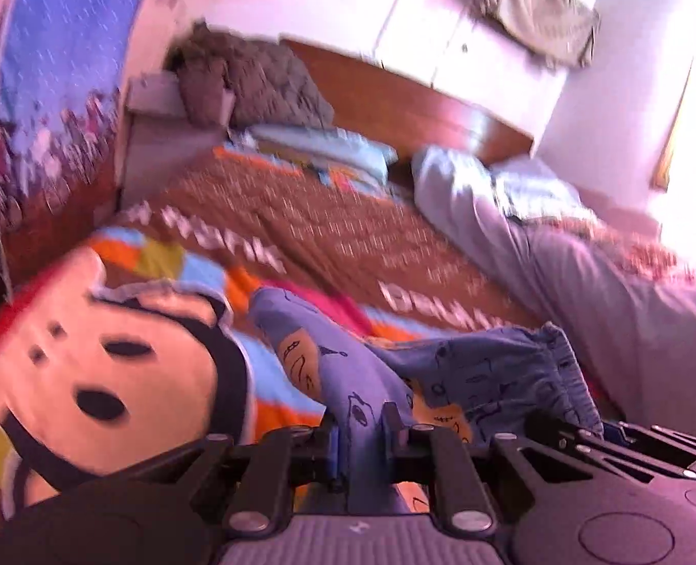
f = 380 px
Say the depth of the spot at (x=608, y=306). Report lengths in m.
about 0.59 meters
Calculate the distance from the spot at (x=608, y=306) to the spot at (x=460, y=126). Report lengths in m.
about 1.52 meters
What's the depth to the spot at (x=547, y=67)? Report lengths in m.
about 1.65 meters
Of the spot at (x=349, y=92) and the spot at (x=168, y=353), which lies nearer to the camera?
the spot at (x=168, y=353)
What distance separates the spot at (x=435, y=243) from the spot at (x=507, y=132)? Report lengths in m.
about 1.27 meters
So how far is the spot at (x=349, y=92) from the spot at (x=547, y=67)? Report lengths in m.
about 1.12 meters
Estimate the distance from the camera to the spot at (x=435, y=243). Report lengths in m.
about 1.04 meters
